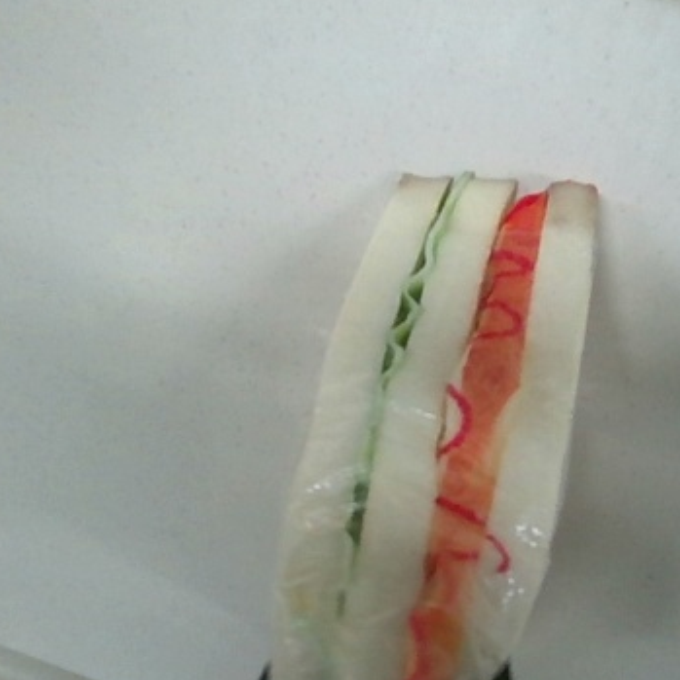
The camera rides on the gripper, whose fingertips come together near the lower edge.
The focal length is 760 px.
what's the in-plane offset to the sandwich at pixel [437, 521] from the tool tip's line
Report lengths in m.
0.010 m to the right; 0.042 m up
